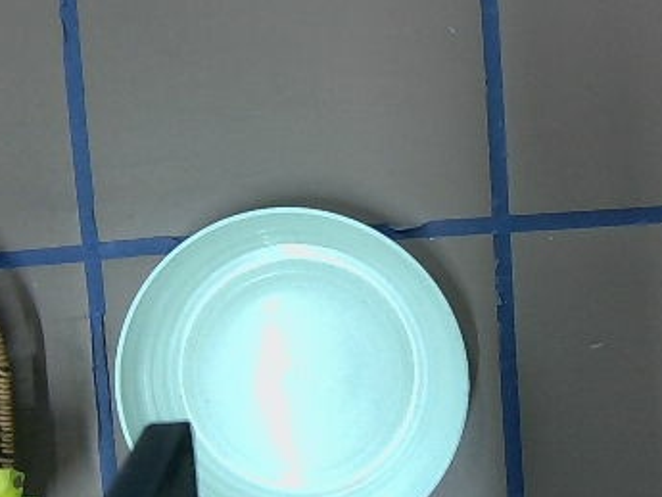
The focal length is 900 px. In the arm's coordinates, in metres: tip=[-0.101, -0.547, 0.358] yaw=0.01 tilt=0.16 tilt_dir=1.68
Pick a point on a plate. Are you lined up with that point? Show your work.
Plate: pixel (292, 332)
Where the gripper would land: (444, 261)
Offset right in the picture ~ -0.087 m
Offset up in the picture ~ -0.040 m
Picture right, in the arm's axes = (cos(yaw), sin(yaw)) = (cos(0.01), sin(0.01)) = (1.000, 0.010)
Picture up, in the arm's axes = (-sin(yaw), cos(yaw)) = (-0.010, 1.000)
Move = offset right * picture right + offset up * picture up = -0.087 * (1.000, 0.010) + (-0.040) * (-0.010, 1.000) = (-0.087, -0.041) m
Goal = tip + move = (-0.101, -0.547) + (-0.087, -0.041) = (-0.188, -0.588) m
Distance to move = sqrt((-0.087)**2 + (-0.041)**2) = 0.096 m
Lined up (within 0.02 m)? 0.096 >= 0.02, so no
